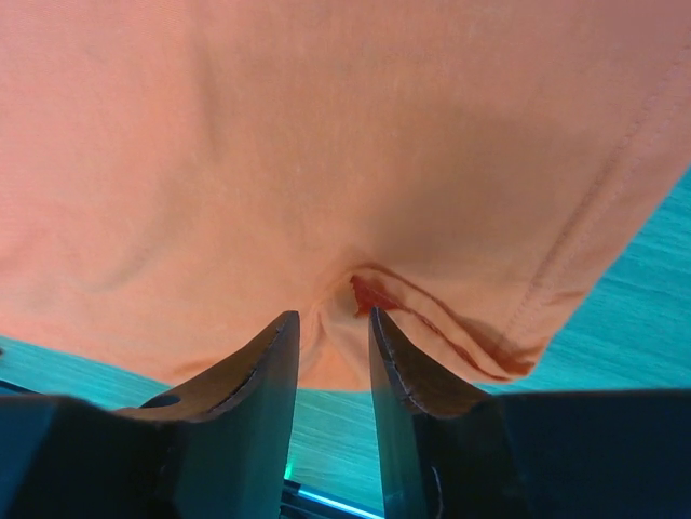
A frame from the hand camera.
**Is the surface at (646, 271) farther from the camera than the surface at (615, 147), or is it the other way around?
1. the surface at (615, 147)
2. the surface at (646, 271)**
2

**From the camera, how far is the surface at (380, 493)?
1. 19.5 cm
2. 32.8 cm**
2

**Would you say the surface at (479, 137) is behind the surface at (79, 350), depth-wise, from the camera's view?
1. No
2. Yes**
1

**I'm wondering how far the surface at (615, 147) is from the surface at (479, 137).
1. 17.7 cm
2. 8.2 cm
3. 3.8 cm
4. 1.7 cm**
3

